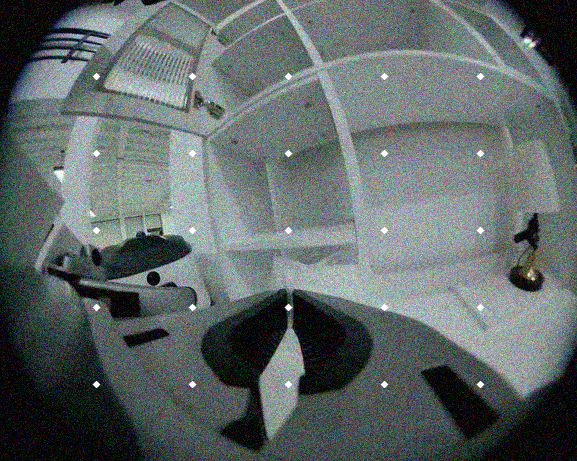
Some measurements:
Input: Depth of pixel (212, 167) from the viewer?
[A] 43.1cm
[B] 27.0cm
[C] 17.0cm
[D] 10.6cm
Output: B
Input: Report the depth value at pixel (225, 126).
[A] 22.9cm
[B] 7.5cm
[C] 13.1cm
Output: A
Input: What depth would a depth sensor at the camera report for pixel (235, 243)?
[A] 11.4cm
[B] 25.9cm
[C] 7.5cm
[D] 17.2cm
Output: B
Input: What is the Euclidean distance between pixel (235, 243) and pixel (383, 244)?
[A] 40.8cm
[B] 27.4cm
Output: A
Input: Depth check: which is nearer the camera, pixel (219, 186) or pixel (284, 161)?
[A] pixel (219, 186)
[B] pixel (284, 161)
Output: A
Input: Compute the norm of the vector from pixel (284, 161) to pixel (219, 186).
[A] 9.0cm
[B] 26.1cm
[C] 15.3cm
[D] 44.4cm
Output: B
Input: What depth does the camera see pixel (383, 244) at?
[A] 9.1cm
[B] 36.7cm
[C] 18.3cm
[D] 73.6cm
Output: B
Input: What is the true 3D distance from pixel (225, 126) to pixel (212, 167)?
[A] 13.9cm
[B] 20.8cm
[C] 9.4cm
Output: C
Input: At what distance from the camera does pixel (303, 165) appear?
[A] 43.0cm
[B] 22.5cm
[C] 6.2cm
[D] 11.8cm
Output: A
